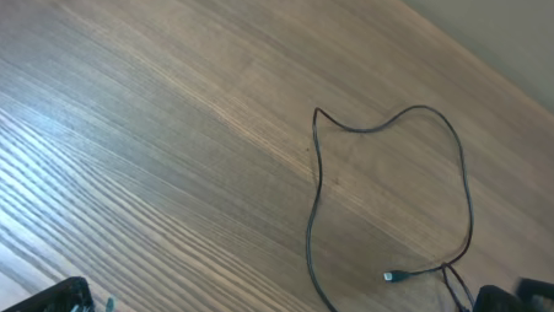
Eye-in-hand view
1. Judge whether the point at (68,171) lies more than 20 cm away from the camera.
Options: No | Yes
Yes
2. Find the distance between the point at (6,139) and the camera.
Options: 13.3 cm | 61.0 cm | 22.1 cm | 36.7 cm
36.7 cm
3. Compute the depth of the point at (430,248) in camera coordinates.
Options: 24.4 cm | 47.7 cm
47.7 cm
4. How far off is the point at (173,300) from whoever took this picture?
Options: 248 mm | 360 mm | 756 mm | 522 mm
360 mm
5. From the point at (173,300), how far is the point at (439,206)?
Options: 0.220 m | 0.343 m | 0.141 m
0.343 m
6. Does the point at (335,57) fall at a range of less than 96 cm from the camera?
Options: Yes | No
Yes
